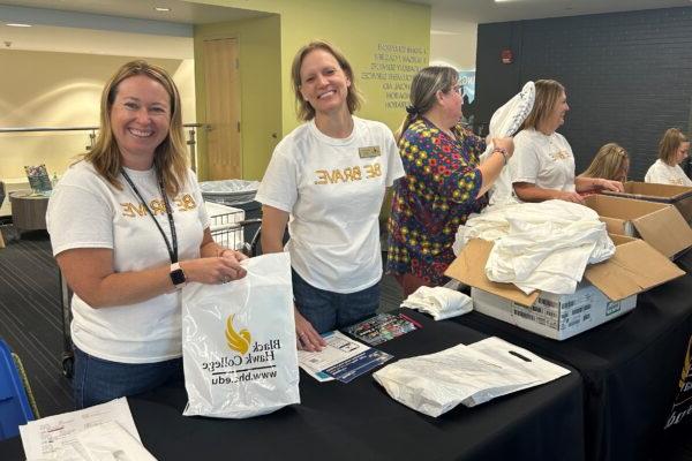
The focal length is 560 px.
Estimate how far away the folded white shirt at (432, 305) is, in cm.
168.1
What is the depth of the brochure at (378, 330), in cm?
157.6
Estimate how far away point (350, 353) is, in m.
1.380
